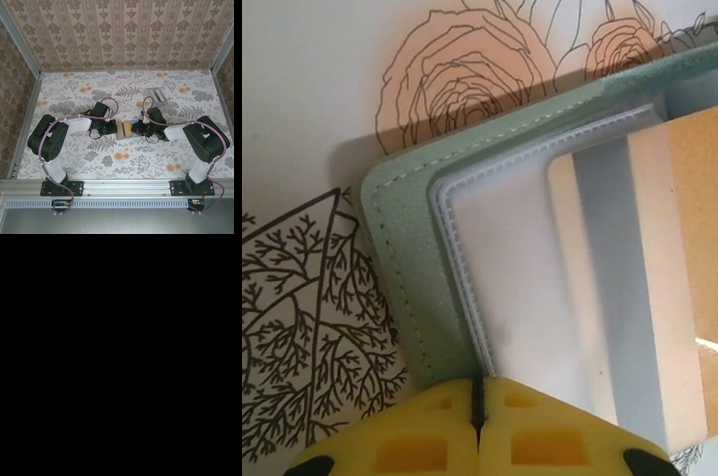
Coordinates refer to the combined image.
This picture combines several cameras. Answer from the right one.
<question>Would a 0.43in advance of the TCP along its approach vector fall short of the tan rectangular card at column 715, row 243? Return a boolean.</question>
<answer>True</answer>
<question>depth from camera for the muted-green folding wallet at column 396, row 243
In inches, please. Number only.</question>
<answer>3.2</answer>
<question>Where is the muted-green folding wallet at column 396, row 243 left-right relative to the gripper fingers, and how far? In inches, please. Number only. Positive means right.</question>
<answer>-0.6</answer>
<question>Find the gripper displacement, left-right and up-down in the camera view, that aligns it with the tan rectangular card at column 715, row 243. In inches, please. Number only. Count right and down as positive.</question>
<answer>[2.2, -0.9]</answer>
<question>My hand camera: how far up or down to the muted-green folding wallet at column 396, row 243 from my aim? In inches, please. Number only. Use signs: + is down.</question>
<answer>-1.4</answer>
